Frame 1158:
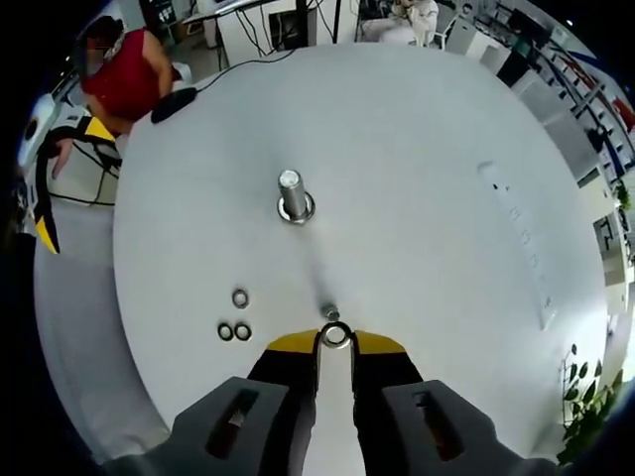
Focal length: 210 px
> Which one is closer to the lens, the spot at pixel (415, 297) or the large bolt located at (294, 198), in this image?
large bolt located at (294, 198)
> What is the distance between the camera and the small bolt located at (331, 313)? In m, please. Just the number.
0.190
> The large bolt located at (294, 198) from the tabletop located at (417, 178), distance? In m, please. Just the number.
0.160
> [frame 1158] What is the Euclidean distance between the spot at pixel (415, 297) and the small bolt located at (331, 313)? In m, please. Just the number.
0.087
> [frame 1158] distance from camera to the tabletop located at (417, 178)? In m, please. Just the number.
0.236
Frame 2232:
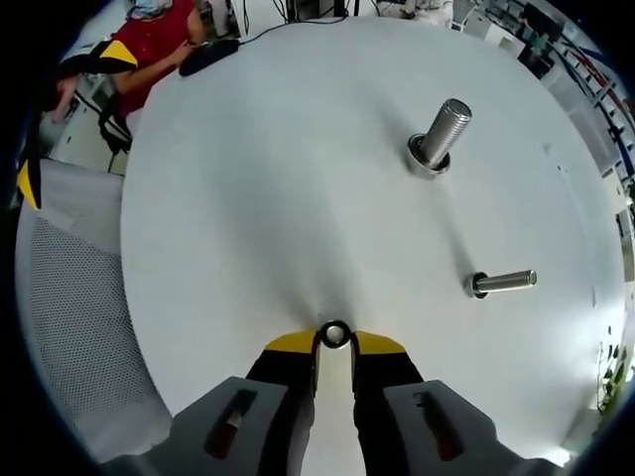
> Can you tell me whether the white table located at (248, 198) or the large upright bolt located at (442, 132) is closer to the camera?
large upright bolt
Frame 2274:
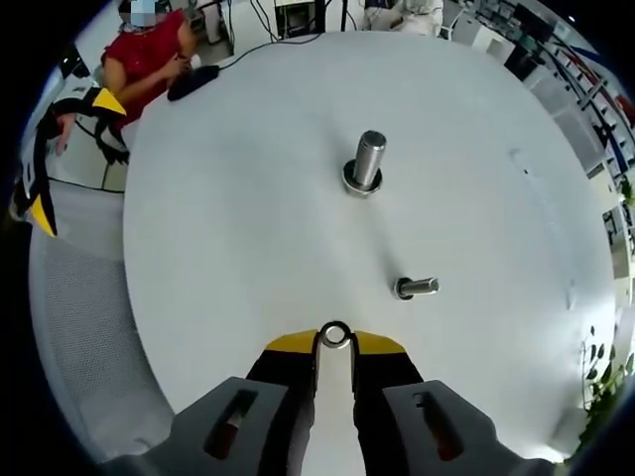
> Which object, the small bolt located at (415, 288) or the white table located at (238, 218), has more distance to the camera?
white table
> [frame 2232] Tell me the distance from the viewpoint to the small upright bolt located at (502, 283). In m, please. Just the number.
0.093
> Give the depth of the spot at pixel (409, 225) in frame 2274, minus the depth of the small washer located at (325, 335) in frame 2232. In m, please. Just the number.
0.064
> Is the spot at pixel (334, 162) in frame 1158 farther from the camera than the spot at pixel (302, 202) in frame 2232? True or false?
true
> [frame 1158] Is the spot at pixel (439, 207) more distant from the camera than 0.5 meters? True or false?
false
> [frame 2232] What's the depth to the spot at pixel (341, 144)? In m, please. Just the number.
0.157
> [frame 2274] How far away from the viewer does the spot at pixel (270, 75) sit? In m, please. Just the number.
0.251
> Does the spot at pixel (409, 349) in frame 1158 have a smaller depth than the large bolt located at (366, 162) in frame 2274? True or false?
false
